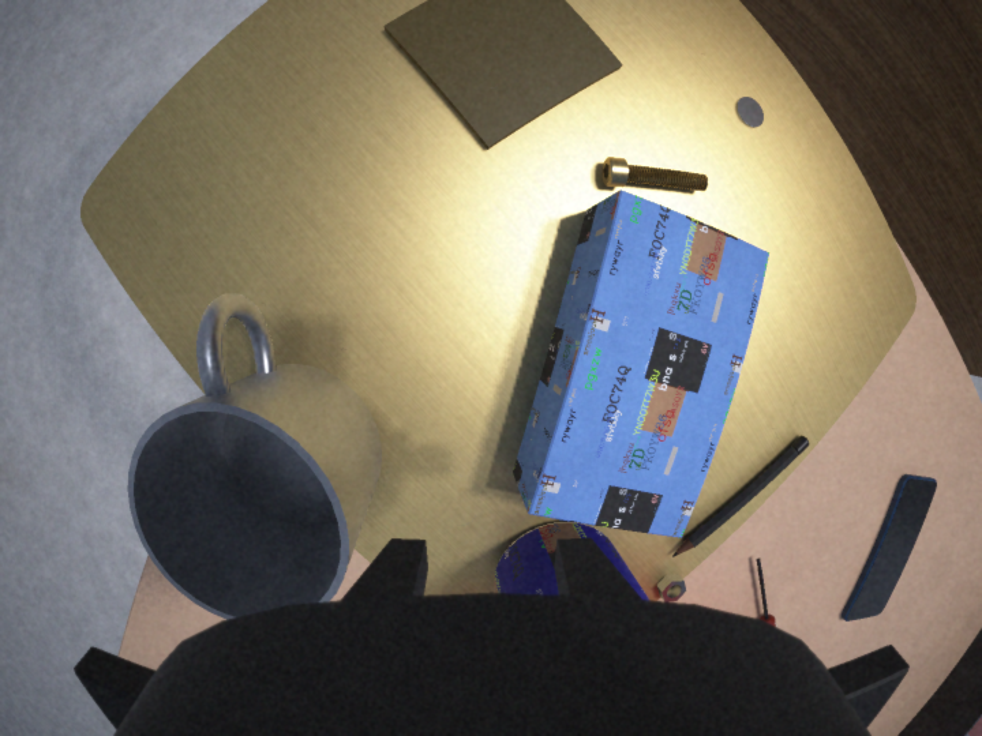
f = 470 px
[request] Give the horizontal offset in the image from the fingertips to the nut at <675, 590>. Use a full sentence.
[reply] Seen from the wrist camera, the nut at <675, 590> is offset from the fingertips by 4.7 inches right.
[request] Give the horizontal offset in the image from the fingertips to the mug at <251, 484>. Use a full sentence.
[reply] Seen from the wrist camera, the mug at <251, 484> is offset from the fingertips by 5.1 inches left.
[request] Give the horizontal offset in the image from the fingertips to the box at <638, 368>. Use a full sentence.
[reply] Seen from the wrist camera, the box at <638, 368> is offset from the fingertips by 2.4 inches right.
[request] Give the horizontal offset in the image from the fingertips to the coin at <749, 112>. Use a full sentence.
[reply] Seen from the wrist camera, the coin at <749, 112> is offset from the fingertips by 6.1 inches right.
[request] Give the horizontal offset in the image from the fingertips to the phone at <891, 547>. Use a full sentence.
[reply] Seen from the wrist camera, the phone at <891, 547> is offset from the fingertips by 13.6 inches right.
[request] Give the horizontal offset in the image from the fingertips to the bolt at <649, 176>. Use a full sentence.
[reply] Seen from the wrist camera, the bolt at <649, 176> is offset from the fingertips by 3.2 inches right.
